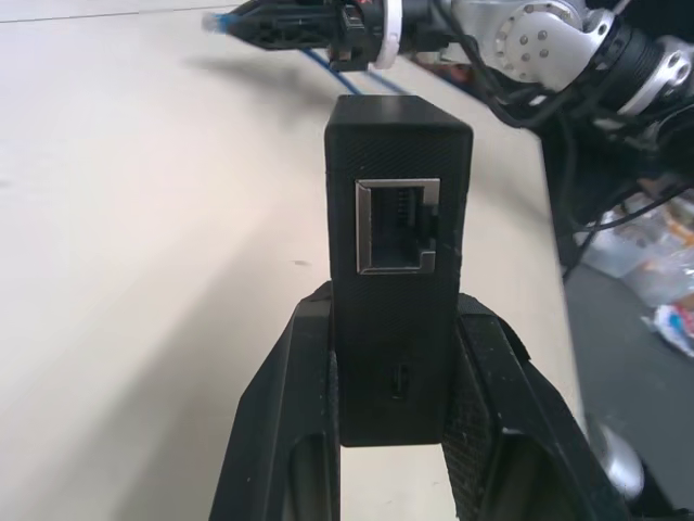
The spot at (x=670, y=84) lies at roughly twenty-nine centimetres from the camera.
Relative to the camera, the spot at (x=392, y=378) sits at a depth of eight centimetres.
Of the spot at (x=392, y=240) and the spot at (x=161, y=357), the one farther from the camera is the spot at (x=161, y=357).
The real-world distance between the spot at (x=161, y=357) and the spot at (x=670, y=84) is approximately thirty-six centimetres.
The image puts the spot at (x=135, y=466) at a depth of twelve centimetres.
